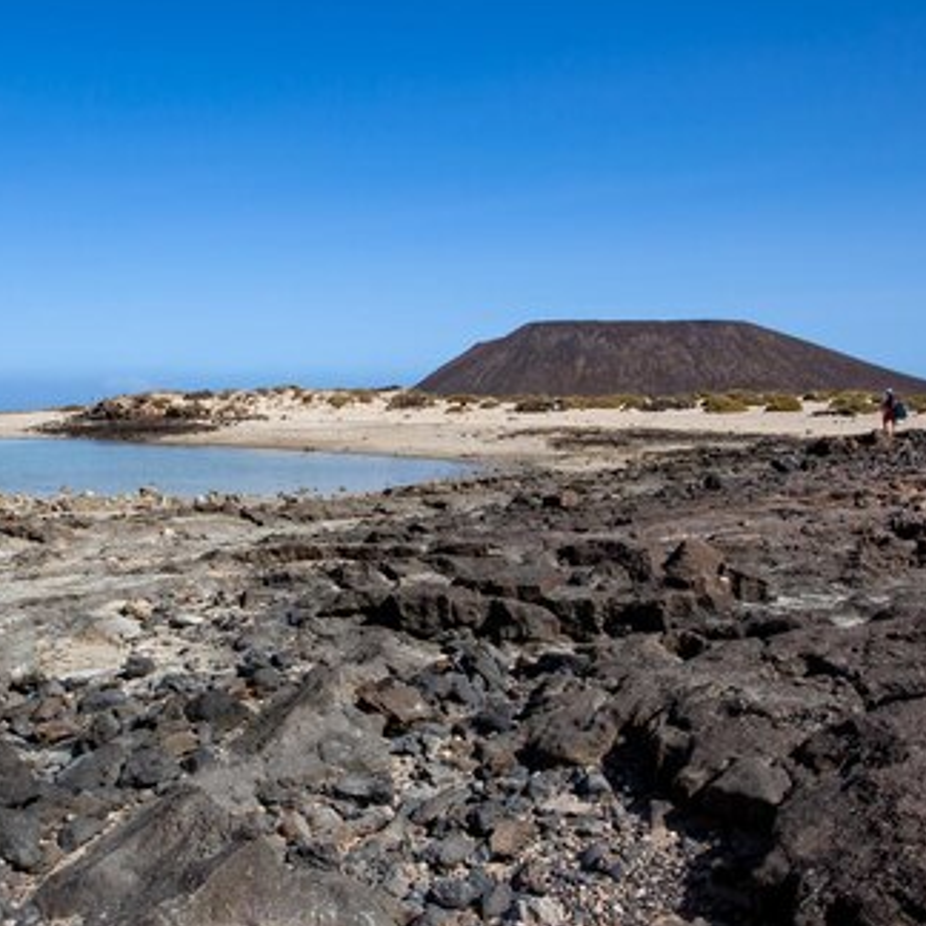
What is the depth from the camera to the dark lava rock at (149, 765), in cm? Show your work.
Edges: (121, 768), (180, 768)
Real size across the view: about 33.5 cm
Size in pixels = 180 - 121 = 59 px
Focal length: about 1090 px
Depth = focal length * real size / size in pixels = 1090 * 33.5 / 59 = 618.9 cm
